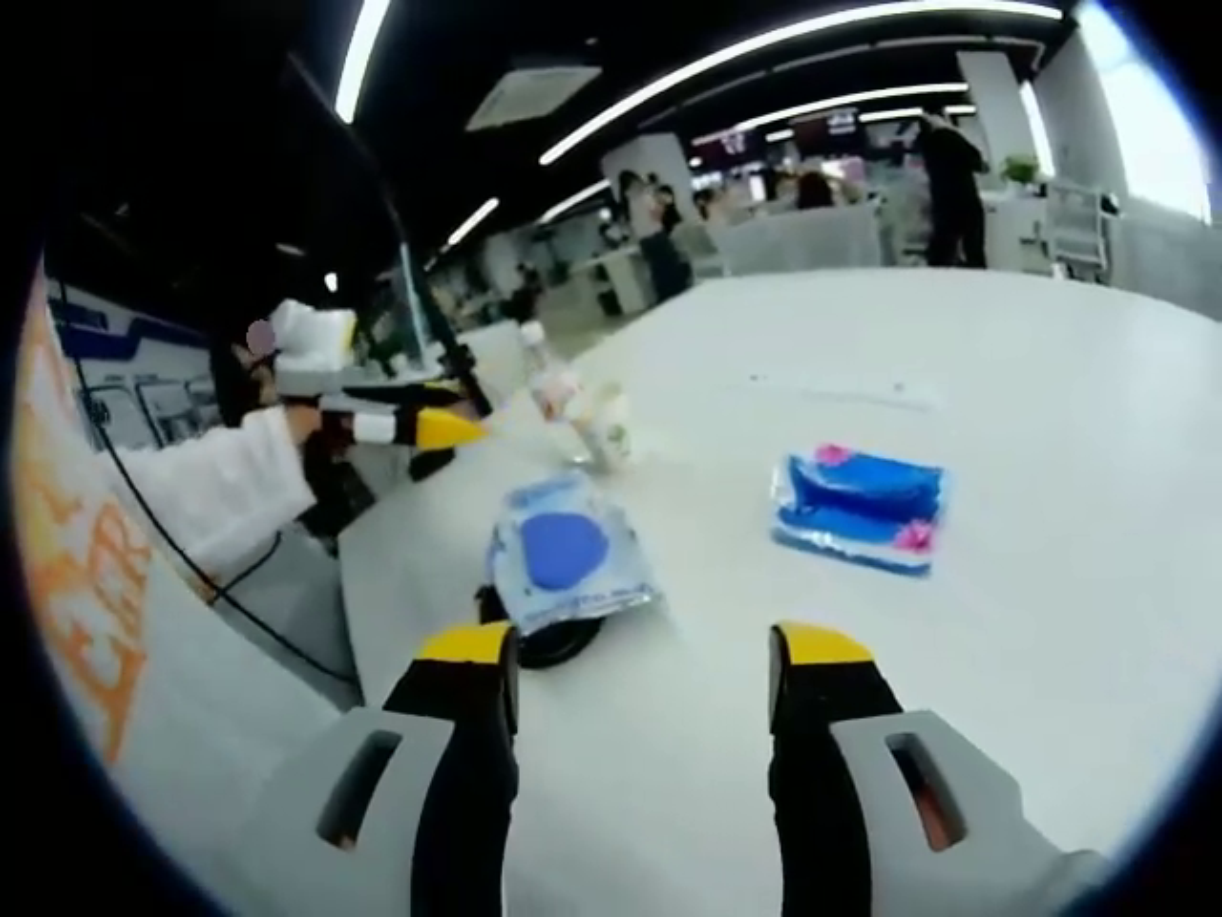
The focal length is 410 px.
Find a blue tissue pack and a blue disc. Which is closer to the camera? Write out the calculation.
Blue tissue pack: at (860, 507), depth ~ 26.3 cm
Blue disc: at (566, 545), depth ~ 33.5 cm
Depths: 26.3 < 33.5
Answer: blue tissue pack
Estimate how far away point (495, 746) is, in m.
0.06
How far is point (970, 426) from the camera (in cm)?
28.4
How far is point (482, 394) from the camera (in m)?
0.88
